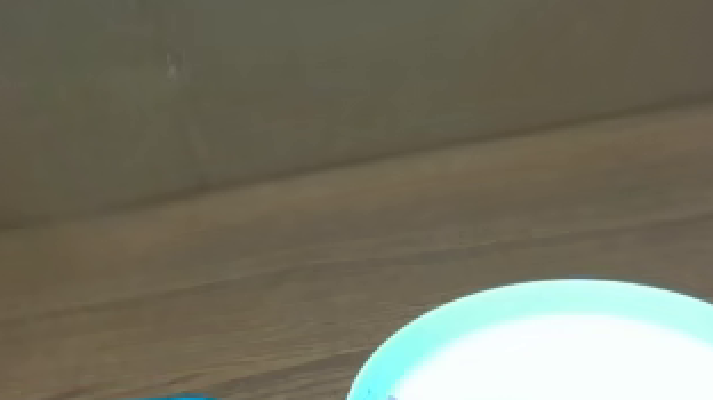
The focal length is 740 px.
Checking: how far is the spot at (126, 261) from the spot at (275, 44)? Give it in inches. 8.1
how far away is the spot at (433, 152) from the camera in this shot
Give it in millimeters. 628
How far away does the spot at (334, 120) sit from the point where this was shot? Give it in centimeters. 61.7
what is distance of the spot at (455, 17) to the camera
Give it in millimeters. 574
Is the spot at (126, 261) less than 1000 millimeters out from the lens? Yes.
